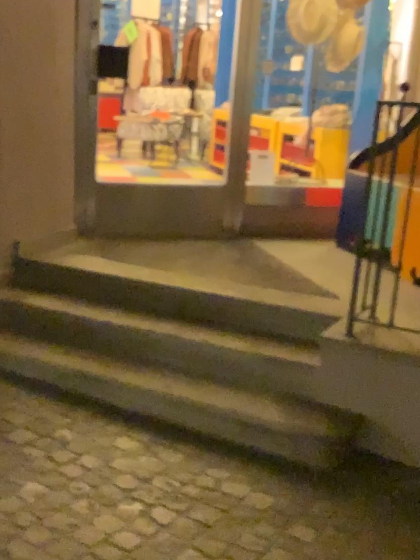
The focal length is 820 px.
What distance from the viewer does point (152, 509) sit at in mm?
2537

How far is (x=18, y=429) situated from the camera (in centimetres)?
296

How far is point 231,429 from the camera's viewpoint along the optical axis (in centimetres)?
300

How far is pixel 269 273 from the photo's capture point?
4.07 metres

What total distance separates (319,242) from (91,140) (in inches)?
58.3

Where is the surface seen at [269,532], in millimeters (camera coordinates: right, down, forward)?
(183, 770, 2474)

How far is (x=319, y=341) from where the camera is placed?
3175 millimetres

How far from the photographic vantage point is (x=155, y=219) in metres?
4.89

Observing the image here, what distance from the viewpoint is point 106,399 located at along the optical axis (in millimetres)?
3214

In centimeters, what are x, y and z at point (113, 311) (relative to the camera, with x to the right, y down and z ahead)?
(-44, 14, 369)

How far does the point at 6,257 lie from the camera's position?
3.99 meters

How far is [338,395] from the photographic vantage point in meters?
3.11

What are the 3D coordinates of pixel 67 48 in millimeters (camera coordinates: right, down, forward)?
(-723, -1178, 4174)
